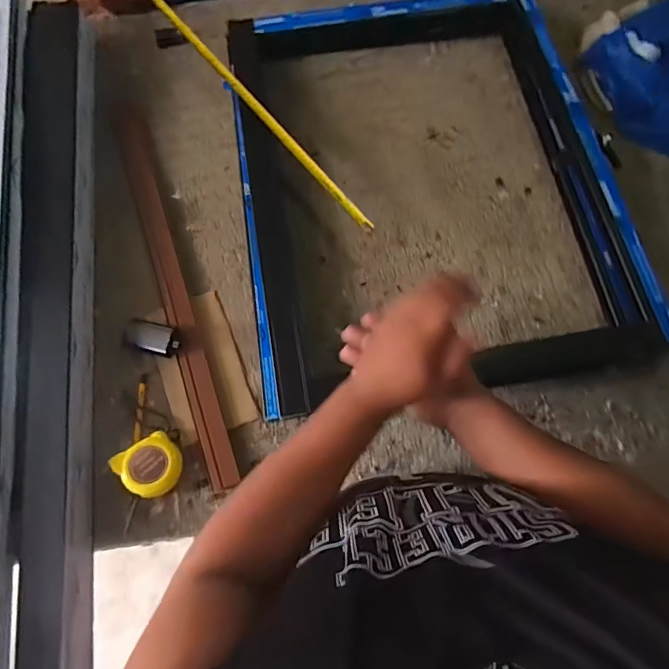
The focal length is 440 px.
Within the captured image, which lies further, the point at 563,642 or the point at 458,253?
the point at 458,253

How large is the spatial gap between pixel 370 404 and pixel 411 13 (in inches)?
32.06

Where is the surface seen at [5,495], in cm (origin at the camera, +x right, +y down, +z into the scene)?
(-39.4, 19.3, 52.0)

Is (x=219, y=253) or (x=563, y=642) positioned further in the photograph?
(x=219, y=253)

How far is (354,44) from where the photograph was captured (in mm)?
883

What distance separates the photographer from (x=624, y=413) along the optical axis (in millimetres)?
653

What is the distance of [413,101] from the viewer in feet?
2.731

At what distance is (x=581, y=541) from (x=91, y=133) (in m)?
0.919

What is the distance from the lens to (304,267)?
70.8 centimetres

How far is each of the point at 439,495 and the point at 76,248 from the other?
61.2 cm

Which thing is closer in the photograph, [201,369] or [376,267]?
[201,369]

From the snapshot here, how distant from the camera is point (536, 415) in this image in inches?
25.60

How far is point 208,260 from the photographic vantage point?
0.726 metres

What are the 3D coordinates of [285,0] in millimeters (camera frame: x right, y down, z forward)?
(-105, -703, 933)

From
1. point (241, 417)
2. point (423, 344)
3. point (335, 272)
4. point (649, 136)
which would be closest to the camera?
point (423, 344)

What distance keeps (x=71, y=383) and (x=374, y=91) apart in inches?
28.50

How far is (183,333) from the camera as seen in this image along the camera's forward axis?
0.668 m

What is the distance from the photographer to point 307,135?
786 millimetres

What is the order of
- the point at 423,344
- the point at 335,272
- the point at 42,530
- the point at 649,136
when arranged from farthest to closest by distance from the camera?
1. the point at 649,136
2. the point at 335,272
3. the point at 42,530
4. the point at 423,344

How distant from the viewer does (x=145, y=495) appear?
572mm

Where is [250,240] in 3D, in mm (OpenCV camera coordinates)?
(-137, -151, 710)

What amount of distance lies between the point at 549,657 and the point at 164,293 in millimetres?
651

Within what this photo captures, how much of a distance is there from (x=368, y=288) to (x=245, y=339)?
21.2 centimetres
